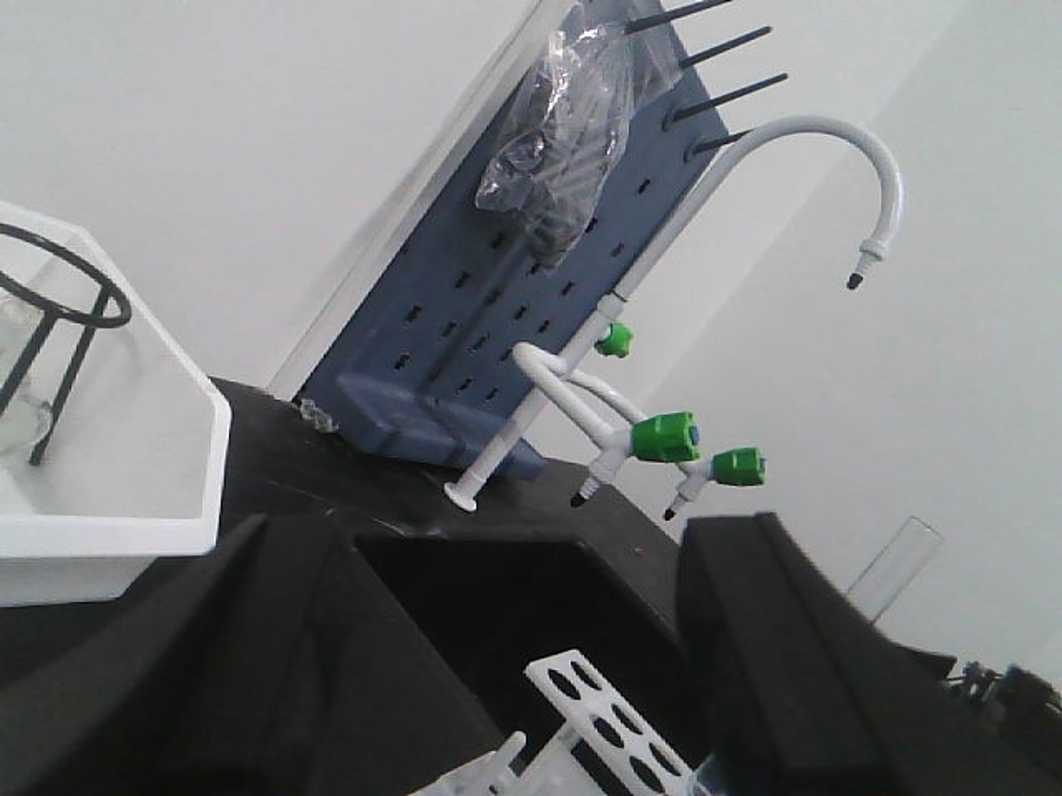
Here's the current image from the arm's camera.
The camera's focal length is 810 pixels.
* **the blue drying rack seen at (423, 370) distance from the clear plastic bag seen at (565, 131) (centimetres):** 31.7
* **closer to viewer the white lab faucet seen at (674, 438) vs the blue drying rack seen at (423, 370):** white lab faucet
